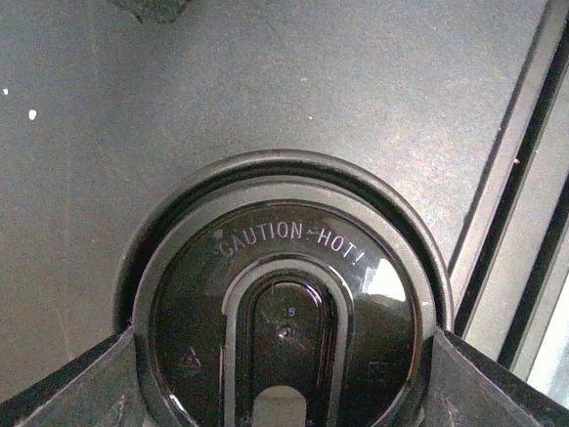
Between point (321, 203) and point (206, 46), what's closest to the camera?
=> point (321, 203)
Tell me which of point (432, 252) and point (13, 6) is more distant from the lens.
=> point (13, 6)
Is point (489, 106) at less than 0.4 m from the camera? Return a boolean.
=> true
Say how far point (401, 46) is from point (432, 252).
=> approx. 0.136 m
